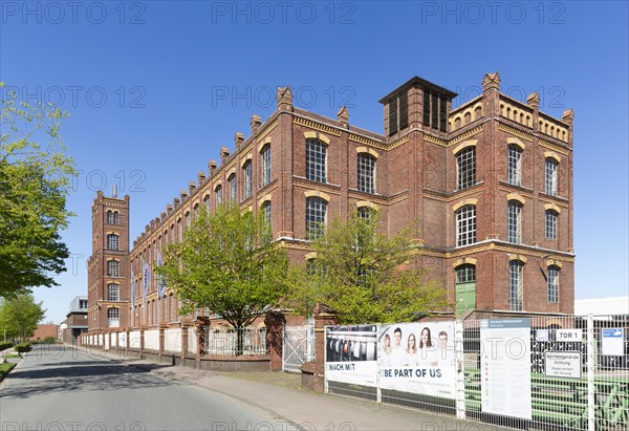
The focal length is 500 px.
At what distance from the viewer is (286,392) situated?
1473 centimetres

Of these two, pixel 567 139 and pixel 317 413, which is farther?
pixel 567 139

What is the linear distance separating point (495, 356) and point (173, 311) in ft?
146

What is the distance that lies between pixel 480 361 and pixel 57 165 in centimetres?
1706

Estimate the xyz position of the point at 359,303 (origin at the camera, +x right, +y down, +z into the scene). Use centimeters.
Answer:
(148, 293, 1673)

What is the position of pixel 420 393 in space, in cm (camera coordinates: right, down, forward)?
(236, 396, 1119)

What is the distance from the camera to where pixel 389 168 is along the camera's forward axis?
32719mm

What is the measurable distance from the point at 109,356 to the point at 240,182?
1879 centimetres

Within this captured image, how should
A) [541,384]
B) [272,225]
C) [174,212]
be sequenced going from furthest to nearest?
1. [174,212]
2. [272,225]
3. [541,384]

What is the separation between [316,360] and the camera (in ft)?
49.1

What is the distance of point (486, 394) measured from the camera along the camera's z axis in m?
9.61

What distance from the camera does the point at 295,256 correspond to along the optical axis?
27.6 meters

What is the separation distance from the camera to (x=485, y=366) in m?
9.57

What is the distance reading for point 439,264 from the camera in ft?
99.3

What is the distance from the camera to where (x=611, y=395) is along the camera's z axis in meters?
8.20

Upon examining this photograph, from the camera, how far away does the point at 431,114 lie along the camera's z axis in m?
31.9

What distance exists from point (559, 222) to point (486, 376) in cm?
2622

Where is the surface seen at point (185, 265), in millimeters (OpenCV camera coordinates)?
(-6186, 2404, 24062)

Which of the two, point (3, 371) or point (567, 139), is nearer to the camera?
point (3, 371)

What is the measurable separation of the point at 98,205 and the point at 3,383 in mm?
60338

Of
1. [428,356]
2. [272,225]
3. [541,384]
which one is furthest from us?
[272,225]

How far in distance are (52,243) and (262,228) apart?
982 centimetres

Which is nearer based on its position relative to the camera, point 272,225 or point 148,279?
point 272,225
